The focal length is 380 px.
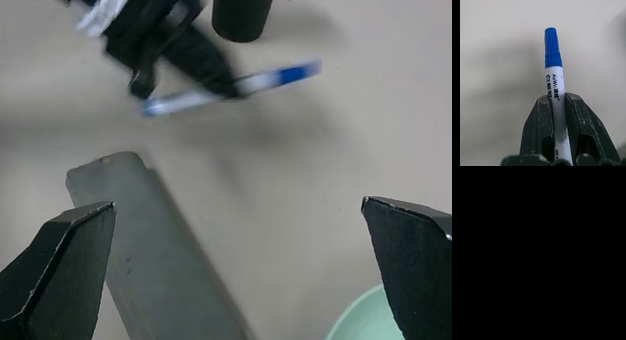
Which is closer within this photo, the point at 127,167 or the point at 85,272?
the point at 85,272

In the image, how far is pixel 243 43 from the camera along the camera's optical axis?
0.39 m

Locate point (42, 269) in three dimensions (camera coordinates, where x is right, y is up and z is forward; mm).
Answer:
(-32, -18, 63)

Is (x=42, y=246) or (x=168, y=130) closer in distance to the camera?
(x=42, y=246)

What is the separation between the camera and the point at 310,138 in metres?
0.33

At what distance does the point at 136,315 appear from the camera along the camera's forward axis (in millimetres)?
213

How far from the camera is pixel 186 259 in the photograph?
0.24 metres

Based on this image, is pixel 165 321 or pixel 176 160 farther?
pixel 176 160

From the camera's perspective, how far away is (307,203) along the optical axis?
11.40 inches

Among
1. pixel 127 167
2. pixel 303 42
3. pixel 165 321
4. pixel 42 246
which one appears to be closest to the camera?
pixel 42 246

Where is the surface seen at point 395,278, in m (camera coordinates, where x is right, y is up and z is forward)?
(0.039, -0.025, 0.090)

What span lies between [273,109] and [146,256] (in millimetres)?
177

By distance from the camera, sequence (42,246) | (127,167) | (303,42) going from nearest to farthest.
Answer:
1. (42,246)
2. (127,167)
3. (303,42)

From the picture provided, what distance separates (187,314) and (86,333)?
150 mm

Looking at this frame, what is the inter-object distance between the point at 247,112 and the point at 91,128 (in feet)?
0.44

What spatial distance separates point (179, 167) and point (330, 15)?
0.921ft

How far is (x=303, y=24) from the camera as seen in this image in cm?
42.6

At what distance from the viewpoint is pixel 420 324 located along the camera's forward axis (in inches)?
3.18

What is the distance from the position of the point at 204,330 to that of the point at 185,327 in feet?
0.03

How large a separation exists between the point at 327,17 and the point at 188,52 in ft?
0.90

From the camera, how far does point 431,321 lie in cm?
7.8

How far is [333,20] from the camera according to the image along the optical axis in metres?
0.44

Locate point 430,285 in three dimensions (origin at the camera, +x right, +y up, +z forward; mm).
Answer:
(41, -23, 78)
